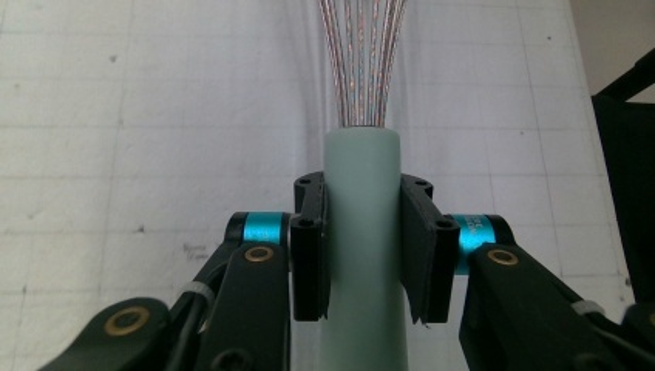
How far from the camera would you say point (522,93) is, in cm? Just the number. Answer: 14.3
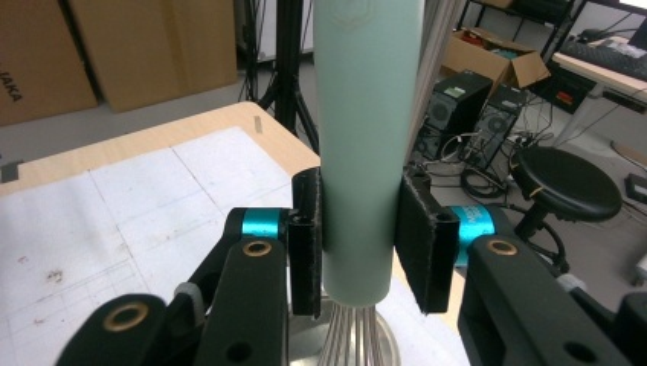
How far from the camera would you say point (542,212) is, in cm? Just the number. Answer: 110.3
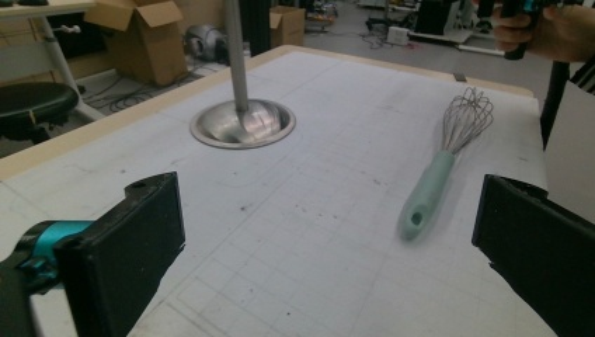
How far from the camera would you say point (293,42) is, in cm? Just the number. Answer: 243.4
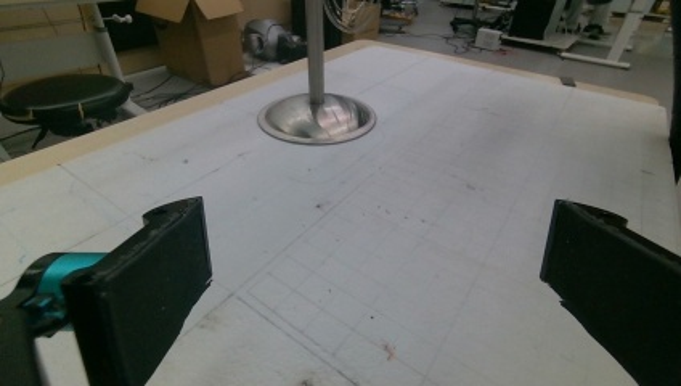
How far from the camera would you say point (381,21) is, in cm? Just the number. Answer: 331.4
